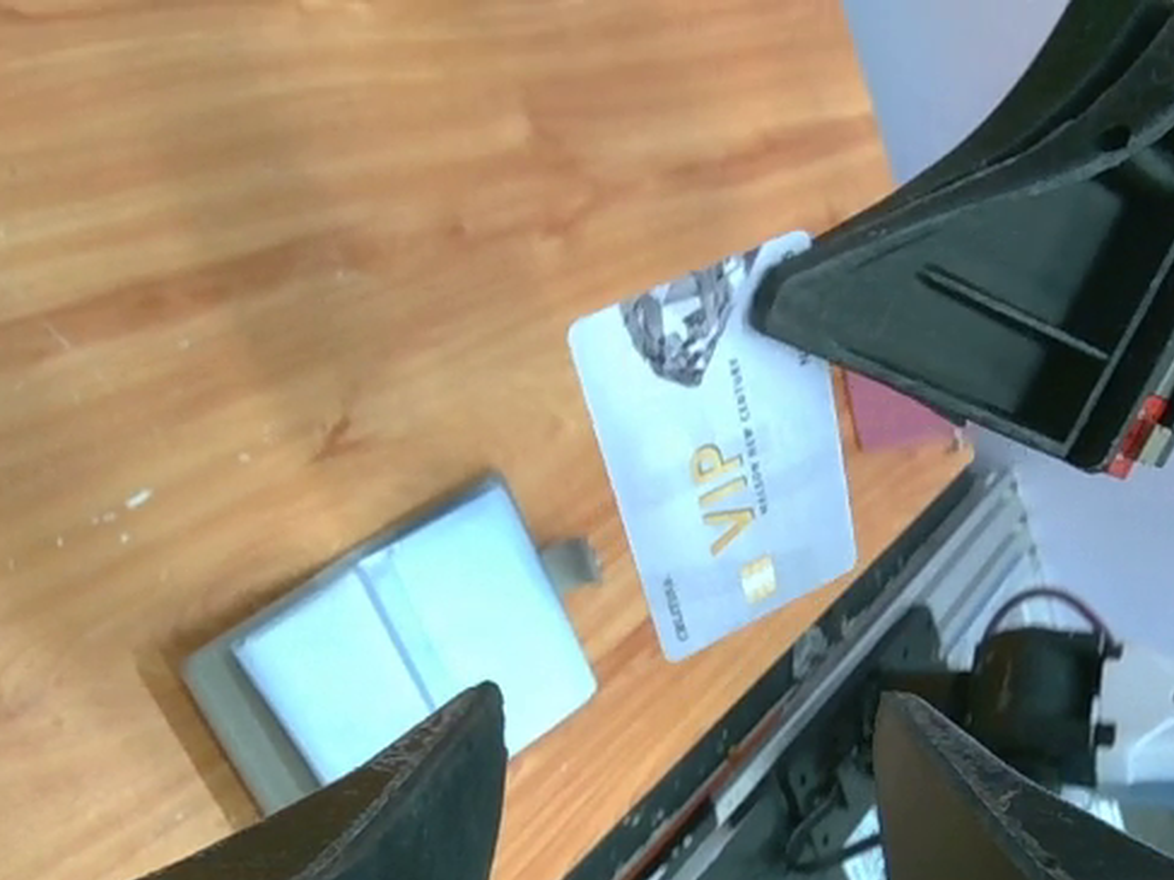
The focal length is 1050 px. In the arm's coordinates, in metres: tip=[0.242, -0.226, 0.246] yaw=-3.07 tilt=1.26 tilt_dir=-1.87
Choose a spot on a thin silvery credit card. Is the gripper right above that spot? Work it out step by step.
Thin silvery credit card: pixel (712, 399)
Going straight down, the gripper lands at: (80, 748)
Gap right in the image ≈ 0.040 m
Gap up in the image ≈ 0.067 m
Image right, in the arm's axes = (cos(yaw), sin(yaw)) = (cos(-3.07), sin(-3.07)) = (-0.997, -0.072)
Image up, in the arm's axes = (-sin(yaw), cos(yaw)) = (0.072, -0.997)
Move = gap right · image right + gap up · image up = 0.040 · (-0.997, -0.072) + 0.067 · (0.072, -0.997) = (-0.035, -0.070) m
New position = tip + move = (0.242, -0.226) + (-0.035, -0.070) = (0.207, -0.296) m
Distance to move = √((-0.035)² + (-0.070)²) = 0.078 m
Lined up (within 0.02 m)? 0.078 ≥ 0.02, so no
